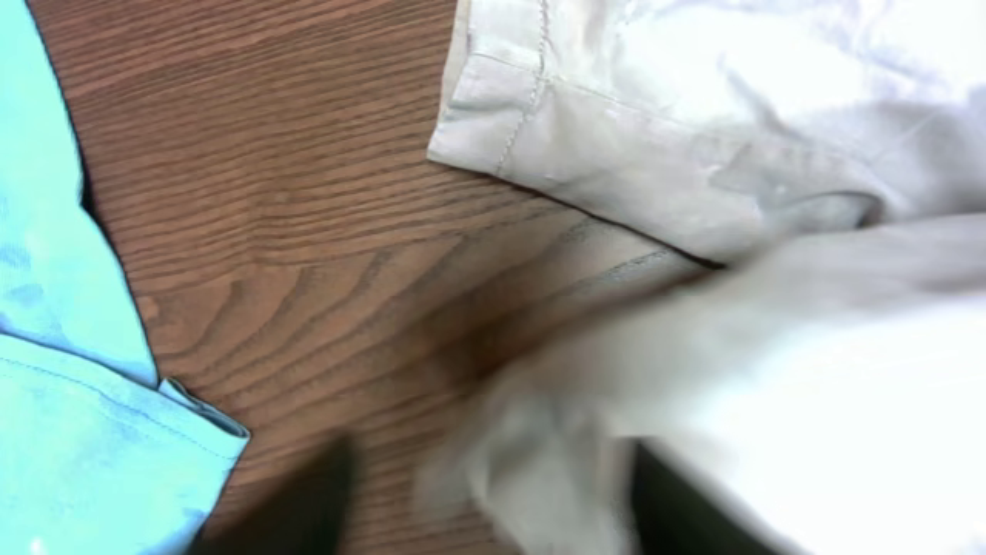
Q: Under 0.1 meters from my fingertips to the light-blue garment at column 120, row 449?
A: Nope.
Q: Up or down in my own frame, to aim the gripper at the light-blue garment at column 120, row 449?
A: Down.
